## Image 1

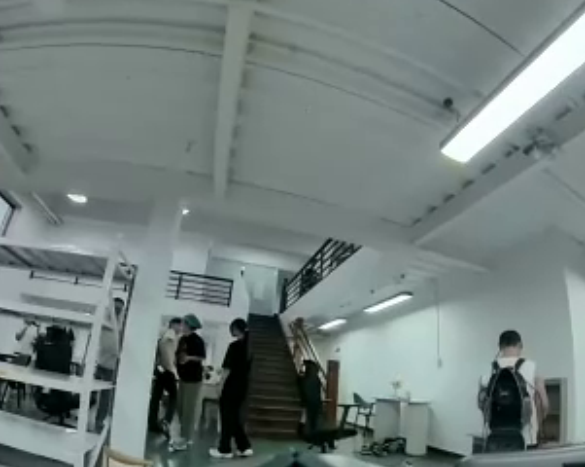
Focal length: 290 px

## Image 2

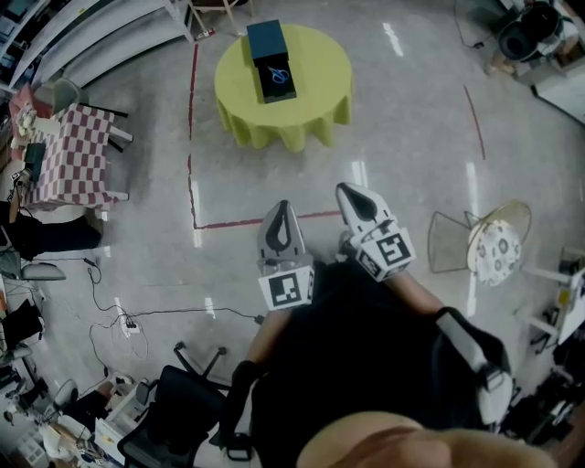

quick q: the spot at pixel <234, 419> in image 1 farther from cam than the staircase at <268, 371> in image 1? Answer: No
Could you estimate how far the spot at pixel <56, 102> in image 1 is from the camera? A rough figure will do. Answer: I'd estimate 1.8 meters.
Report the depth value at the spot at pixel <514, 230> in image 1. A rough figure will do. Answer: About 2.7 meters from the camera.
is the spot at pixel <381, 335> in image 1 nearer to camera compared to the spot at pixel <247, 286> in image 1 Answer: Yes
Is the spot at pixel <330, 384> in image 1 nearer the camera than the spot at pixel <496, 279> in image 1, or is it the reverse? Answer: The spot at pixel <496, 279> in image 1 is in front.
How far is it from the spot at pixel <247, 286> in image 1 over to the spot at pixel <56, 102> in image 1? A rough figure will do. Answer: Around 4.6 meters.
